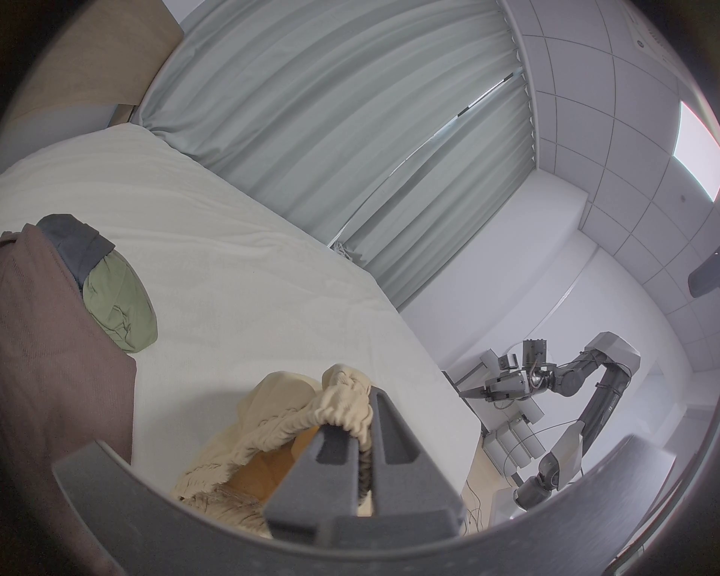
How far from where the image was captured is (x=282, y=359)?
0.349 m

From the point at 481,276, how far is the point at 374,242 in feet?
4.555

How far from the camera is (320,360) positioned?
16.95 inches

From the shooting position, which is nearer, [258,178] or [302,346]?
[302,346]

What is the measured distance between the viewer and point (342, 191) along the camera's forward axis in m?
1.167

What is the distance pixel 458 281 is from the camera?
2115mm

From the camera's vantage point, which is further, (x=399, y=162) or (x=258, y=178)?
(x=399, y=162)

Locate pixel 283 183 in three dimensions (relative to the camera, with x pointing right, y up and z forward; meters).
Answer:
(-0.434, 0.597, 0.988)

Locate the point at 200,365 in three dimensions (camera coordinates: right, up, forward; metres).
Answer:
(-0.225, -0.110, 0.216)

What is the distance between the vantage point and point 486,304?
1.973 meters

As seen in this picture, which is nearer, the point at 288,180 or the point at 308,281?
the point at 308,281

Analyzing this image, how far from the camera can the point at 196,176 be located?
1.905 feet

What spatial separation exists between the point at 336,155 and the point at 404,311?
1857 millimetres

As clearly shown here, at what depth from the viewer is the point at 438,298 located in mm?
2196

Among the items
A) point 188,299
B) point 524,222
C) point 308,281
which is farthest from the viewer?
point 524,222

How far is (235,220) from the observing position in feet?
1.962

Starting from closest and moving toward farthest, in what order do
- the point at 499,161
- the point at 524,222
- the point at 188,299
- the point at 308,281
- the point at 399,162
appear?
1. the point at 188,299
2. the point at 308,281
3. the point at 399,162
4. the point at 499,161
5. the point at 524,222

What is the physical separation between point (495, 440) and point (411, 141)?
2.952 m

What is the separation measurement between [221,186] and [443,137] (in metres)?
1.450

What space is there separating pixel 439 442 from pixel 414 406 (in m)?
0.145

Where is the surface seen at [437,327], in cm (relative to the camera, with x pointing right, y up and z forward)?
(91.6, -46.1, 216.5)

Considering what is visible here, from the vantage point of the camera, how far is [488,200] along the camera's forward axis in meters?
1.743

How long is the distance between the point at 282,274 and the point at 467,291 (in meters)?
2.093
